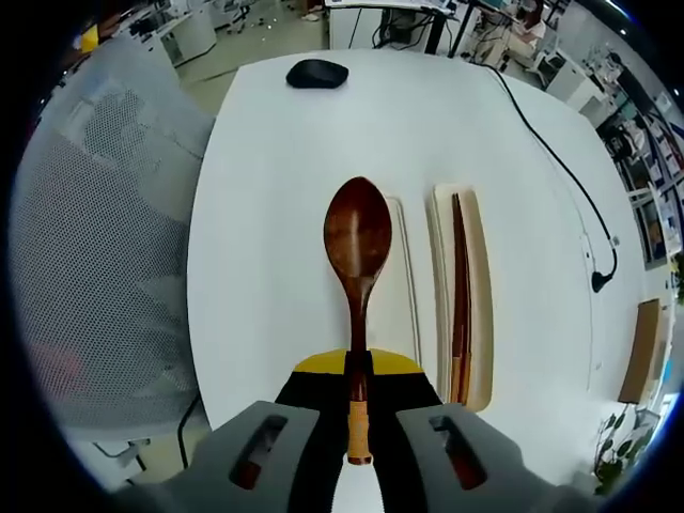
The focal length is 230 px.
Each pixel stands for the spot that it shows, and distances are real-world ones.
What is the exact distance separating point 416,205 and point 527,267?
0.167 metres

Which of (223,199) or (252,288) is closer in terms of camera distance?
(252,288)

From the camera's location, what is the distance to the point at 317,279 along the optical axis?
0.210 meters

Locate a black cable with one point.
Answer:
[559, 160]

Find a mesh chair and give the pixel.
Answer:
[96,267]

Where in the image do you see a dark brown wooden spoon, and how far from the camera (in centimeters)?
(358, 241), 13.3 centimeters

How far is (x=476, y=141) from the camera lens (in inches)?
10.68

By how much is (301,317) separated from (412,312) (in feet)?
0.340

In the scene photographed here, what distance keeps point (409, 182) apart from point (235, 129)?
25.3 centimetres

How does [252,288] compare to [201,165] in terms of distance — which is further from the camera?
[201,165]

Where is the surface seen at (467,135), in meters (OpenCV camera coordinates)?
(0.167, -0.167, 0.273)

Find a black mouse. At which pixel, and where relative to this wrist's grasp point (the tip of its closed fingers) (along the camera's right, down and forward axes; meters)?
(317, 73), offset (-0.067, -0.326, 0.141)

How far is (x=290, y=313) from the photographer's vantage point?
0.200 meters

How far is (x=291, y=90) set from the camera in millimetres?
286

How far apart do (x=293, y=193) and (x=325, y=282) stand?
102 millimetres

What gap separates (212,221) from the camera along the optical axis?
222mm

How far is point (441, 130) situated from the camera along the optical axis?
0.271 metres

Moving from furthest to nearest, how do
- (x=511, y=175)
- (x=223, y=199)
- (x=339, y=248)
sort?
(x=511, y=175) > (x=223, y=199) > (x=339, y=248)

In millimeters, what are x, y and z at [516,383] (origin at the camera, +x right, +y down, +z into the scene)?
(197, 164, 185)

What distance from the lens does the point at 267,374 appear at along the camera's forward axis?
7.20 inches

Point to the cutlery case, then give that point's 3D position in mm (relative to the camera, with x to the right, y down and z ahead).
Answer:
[403, 280], at (47, 31, 213)

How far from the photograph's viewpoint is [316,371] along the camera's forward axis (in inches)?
3.25
